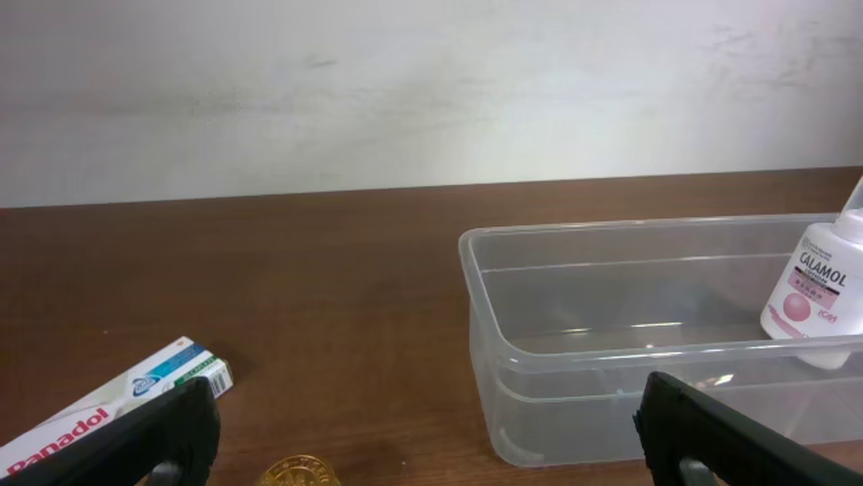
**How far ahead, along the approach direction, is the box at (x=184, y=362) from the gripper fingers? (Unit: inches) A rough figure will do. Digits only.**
6

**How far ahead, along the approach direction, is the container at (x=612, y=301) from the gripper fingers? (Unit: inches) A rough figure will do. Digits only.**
9

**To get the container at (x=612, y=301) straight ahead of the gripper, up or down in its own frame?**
down

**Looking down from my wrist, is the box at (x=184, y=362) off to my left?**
Yes.

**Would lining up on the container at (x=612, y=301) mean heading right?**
Yes.

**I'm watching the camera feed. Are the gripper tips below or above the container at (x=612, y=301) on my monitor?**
Below.

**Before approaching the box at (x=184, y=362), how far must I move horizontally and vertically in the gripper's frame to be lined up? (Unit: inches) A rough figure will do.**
left: 7, down: 5

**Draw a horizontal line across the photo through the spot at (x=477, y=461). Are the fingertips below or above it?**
Above.

